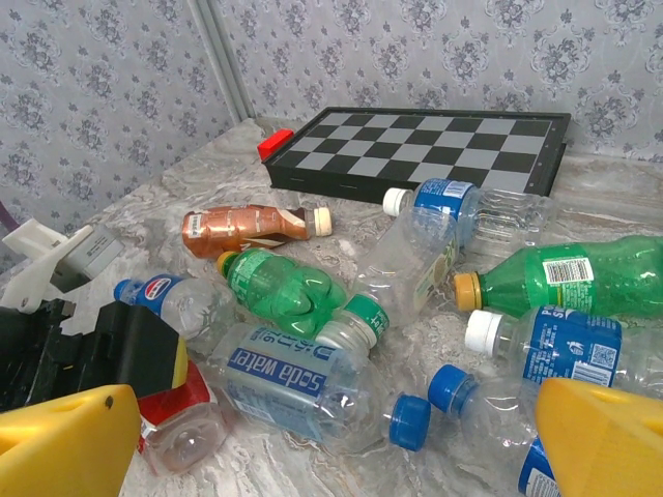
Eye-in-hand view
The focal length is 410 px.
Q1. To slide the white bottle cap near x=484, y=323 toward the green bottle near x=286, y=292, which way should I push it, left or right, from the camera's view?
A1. left

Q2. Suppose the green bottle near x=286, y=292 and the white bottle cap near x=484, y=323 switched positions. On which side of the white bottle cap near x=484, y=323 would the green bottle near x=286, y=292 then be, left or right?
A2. right

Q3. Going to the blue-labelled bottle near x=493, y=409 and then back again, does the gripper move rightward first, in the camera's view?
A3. yes

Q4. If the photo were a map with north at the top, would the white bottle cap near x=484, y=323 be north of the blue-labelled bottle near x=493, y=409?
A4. yes

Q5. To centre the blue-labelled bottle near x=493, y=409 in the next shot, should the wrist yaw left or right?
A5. right

